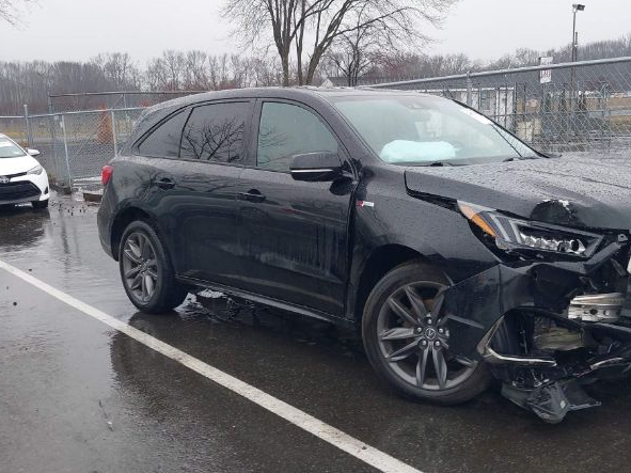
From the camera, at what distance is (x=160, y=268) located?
19.3 ft

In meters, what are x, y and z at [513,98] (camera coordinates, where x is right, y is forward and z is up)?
(2.16, 7.68, 1.51)

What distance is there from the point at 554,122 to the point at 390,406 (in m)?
4.13

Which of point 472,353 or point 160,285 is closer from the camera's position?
point 472,353

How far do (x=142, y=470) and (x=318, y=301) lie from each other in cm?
152

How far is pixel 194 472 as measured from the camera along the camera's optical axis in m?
3.47

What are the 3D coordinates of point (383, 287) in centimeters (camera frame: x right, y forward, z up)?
(39, 404, -29)

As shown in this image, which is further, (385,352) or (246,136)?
(246,136)

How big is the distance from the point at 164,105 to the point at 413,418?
3.66 metres

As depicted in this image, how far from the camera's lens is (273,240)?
479 centimetres

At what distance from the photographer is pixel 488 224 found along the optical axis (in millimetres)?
3574

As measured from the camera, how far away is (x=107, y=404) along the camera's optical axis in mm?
4338

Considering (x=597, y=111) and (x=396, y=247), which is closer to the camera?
(x=396, y=247)

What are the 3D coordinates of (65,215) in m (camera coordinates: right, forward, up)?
(-4.42, 12.98, 0.38)

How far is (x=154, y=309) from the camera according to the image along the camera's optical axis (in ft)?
20.0

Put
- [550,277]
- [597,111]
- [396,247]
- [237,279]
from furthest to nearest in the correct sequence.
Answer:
[597,111], [237,279], [396,247], [550,277]

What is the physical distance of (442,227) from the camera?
3.77 meters

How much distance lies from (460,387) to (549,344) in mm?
578

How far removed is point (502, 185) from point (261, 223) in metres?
1.77

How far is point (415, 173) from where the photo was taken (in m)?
4.04

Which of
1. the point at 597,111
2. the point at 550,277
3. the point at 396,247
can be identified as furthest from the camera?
the point at 597,111

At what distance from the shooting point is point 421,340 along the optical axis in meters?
3.96

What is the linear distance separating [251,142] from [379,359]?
6.18ft
